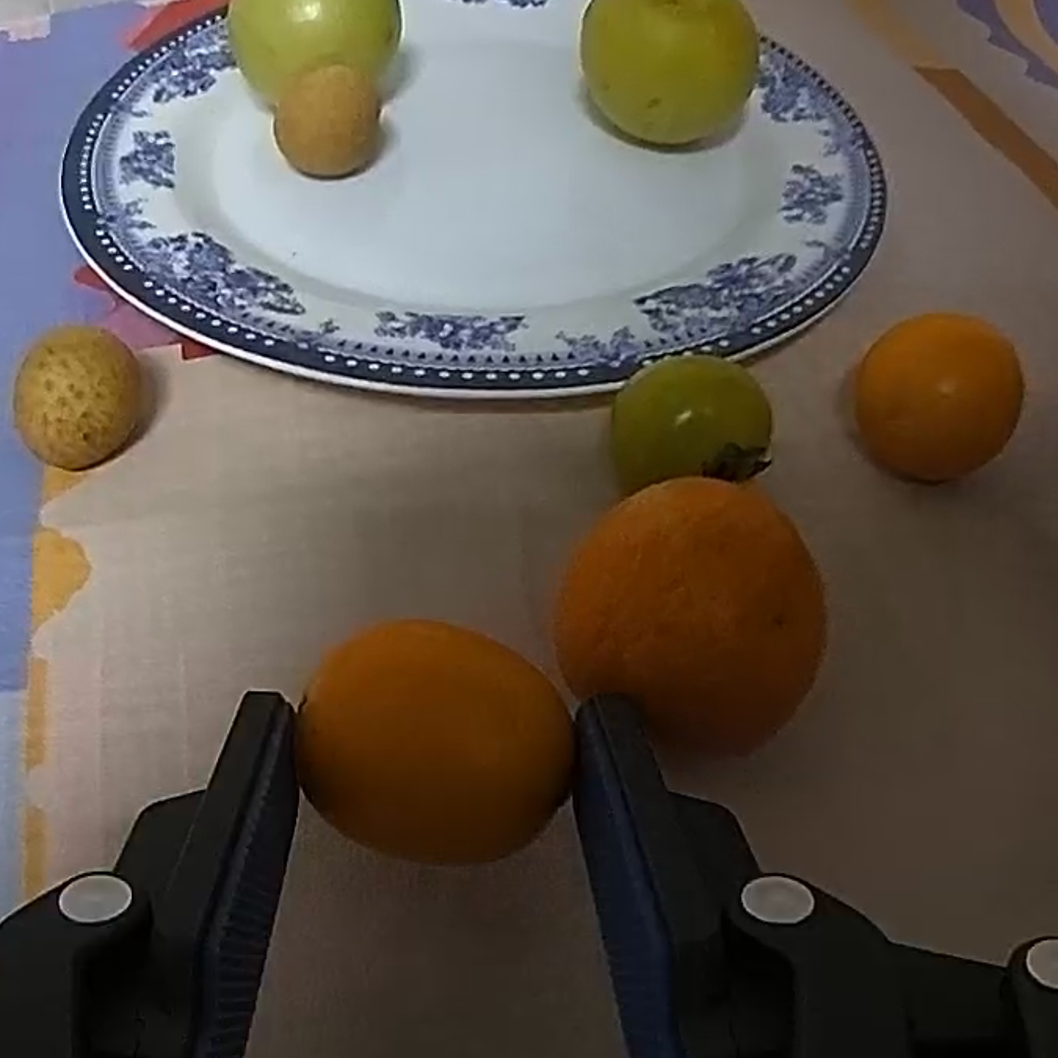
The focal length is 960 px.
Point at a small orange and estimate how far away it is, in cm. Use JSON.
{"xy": [436, 742], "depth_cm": 10.9}
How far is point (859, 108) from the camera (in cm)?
27.4
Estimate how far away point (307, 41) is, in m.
0.235
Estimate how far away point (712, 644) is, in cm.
12.0
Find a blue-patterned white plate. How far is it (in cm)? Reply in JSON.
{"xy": [822, 195], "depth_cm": 22.4}
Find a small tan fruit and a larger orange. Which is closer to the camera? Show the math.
Small tan fruit: pixel (326, 119), depth ≈ 22.6 cm
Larger orange: pixel (688, 610), depth ≈ 12.1 cm
Comparison: 12.1 < 22.6
Answer: larger orange
